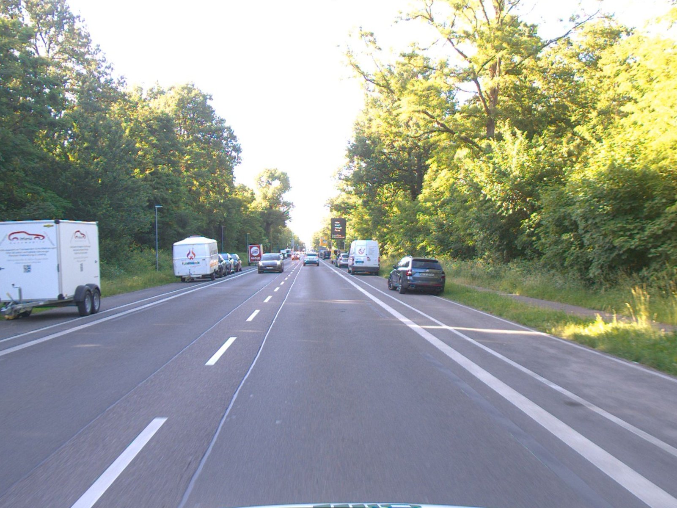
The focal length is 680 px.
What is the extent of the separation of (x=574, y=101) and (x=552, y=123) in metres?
5.37

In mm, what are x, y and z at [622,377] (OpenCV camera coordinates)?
(3675, 1526, 8883)

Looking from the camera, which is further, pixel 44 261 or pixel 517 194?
pixel 517 194

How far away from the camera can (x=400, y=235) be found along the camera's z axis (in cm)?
7030

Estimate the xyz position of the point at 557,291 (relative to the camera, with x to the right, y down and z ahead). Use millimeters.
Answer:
(7990, 1316, 25074)

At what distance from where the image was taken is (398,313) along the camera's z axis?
17.3m

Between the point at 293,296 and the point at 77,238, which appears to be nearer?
the point at 77,238

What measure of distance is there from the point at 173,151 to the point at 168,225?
7691 mm

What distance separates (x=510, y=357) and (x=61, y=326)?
9973 mm

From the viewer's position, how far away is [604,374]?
9087 millimetres

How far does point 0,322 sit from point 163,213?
59.4 metres

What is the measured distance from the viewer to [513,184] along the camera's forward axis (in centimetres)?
3161

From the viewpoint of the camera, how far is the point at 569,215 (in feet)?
83.0

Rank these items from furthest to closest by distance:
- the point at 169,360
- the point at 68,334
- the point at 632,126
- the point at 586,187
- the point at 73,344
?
the point at 586,187 > the point at 632,126 > the point at 68,334 > the point at 73,344 > the point at 169,360

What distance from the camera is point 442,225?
167ft

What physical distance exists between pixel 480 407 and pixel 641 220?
16.5m

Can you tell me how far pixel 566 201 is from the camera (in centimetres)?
2711

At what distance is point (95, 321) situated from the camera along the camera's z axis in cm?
1629

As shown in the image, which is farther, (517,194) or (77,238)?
(517,194)

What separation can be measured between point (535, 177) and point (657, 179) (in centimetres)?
1207

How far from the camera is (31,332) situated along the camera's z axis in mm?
13974

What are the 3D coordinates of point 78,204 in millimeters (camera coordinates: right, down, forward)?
(-14473, -2627, 37900)

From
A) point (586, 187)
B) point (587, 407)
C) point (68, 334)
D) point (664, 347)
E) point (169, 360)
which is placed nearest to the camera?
point (587, 407)
